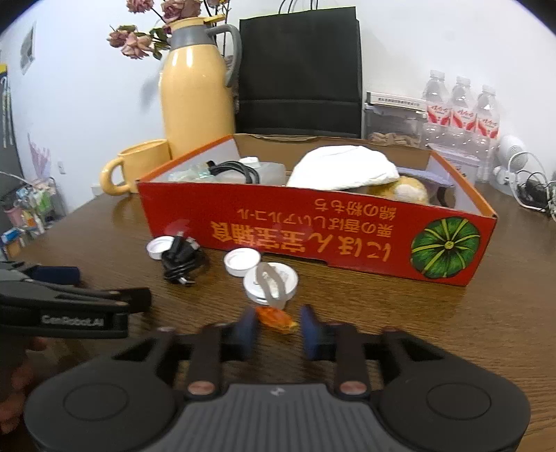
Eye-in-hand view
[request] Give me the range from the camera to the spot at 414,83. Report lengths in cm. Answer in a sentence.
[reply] The range from the camera to the spot at 414,83 is 41.6 cm.
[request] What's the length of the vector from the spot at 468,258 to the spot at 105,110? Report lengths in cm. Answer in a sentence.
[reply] As the crow flies, the spot at 468,258 to the spot at 105,110 is 117.3 cm.
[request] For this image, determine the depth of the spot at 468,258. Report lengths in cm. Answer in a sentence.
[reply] In camera coordinates, the spot at 468,258 has a depth of 16.5 cm.
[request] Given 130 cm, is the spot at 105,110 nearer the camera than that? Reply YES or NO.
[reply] YES.
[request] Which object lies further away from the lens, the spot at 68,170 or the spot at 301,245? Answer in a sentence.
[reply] From the camera's viewpoint, the farther of the spot at 68,170 and the spot at 301,245 is the spot at 68,170.
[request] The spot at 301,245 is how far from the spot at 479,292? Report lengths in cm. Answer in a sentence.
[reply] The 3D distance between the spot at 479,292 and the spot at 301,245 comes to 16.8 cm.
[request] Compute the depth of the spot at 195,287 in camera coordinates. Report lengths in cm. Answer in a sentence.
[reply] The spot at 195,287 is at a depth of 20.2 cm.
